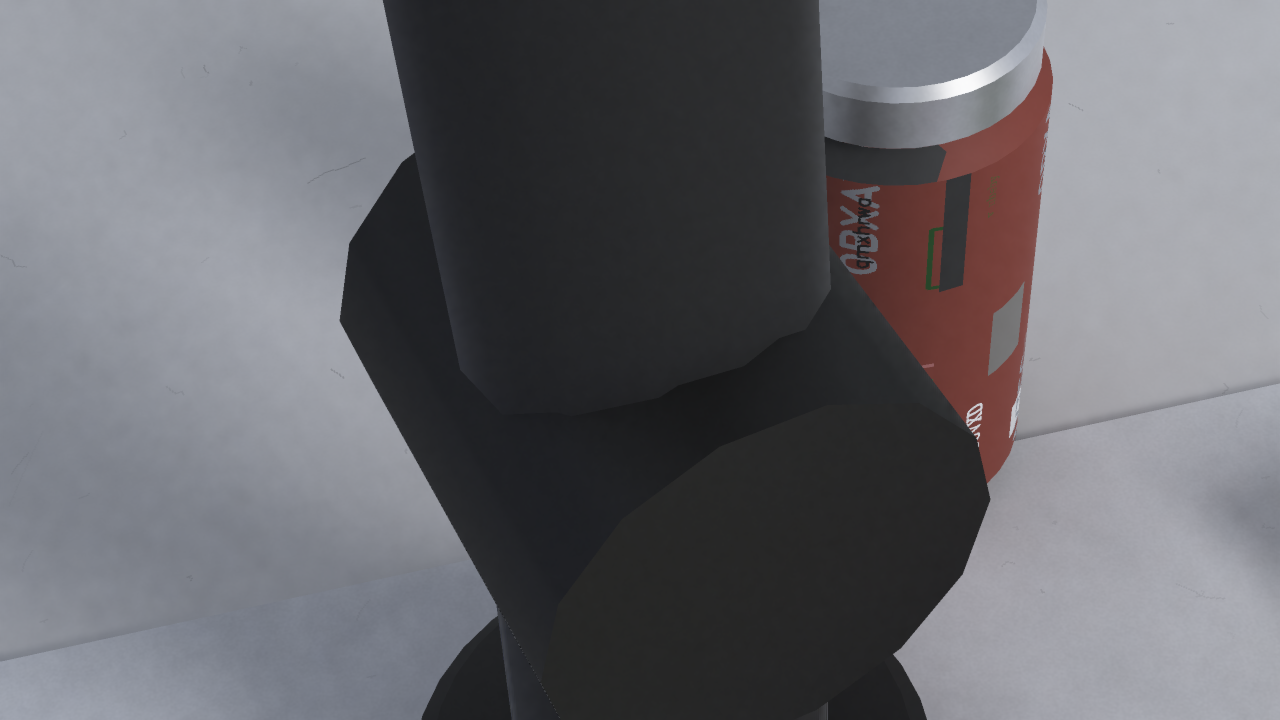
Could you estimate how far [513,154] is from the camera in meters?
0.324

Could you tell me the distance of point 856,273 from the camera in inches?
19.25

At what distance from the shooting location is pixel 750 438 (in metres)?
0.349

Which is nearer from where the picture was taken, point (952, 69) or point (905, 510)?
point (905, 510)

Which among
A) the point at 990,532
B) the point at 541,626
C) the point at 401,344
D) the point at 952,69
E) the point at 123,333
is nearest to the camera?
the point at 541,626

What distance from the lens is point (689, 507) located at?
0.353 metres

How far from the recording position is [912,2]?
475 millimetres

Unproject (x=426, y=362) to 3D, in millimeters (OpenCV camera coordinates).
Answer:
(-32, 0, 385)

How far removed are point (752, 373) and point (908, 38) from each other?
13.1 centimetres

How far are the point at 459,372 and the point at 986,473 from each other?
19.6 centimetres

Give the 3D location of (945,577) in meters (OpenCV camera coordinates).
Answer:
(0.047, 0.034, 0.395)

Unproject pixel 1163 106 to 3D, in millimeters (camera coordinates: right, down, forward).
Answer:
(131, -63, 640)

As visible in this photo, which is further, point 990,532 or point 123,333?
point 123,333

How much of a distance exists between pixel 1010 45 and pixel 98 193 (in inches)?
10.35

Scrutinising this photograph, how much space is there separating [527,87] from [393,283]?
0.088 metres

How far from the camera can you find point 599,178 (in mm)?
324

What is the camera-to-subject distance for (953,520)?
1.265 ft

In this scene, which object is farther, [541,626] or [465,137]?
[541,626]

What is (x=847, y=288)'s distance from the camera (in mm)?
385

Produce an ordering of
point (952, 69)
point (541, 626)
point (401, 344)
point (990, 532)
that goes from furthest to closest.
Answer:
point (990, 532) > point (952, 69) > point (401, 344) > point (541, 626)

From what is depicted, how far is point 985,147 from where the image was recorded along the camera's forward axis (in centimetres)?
47.3

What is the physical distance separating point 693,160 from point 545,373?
46 mm

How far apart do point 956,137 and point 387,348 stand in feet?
0.412
